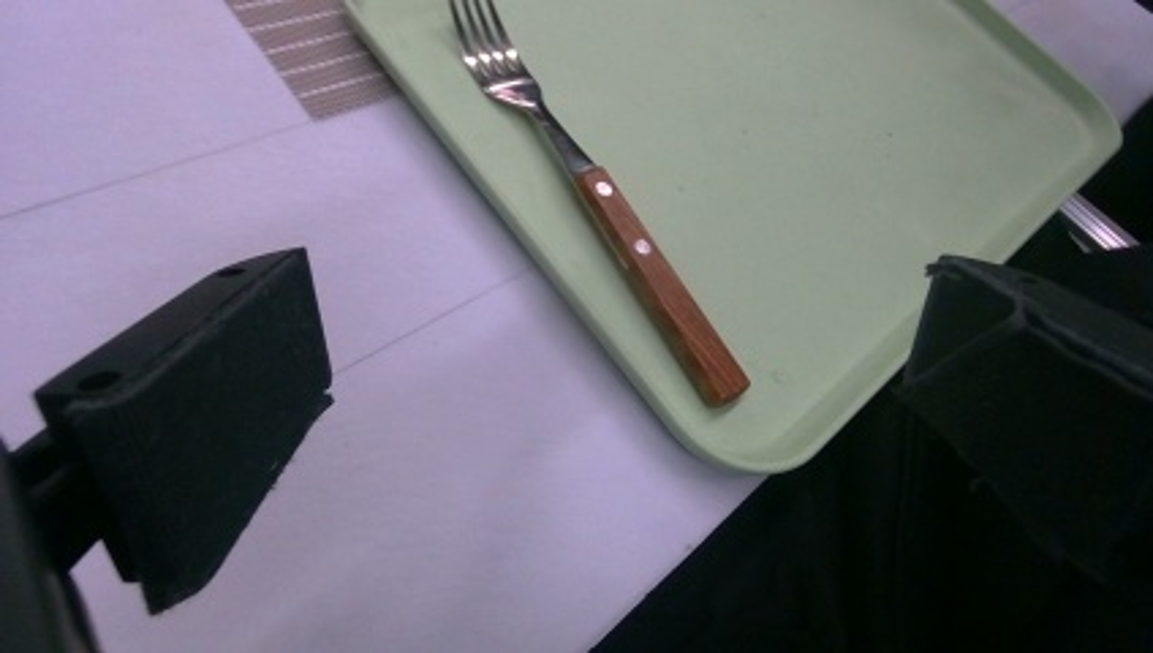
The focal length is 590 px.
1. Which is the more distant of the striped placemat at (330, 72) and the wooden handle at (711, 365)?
striped placemat
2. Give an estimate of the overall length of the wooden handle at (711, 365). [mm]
98
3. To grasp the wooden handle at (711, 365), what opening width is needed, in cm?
1.6
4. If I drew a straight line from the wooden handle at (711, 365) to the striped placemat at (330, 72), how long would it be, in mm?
184
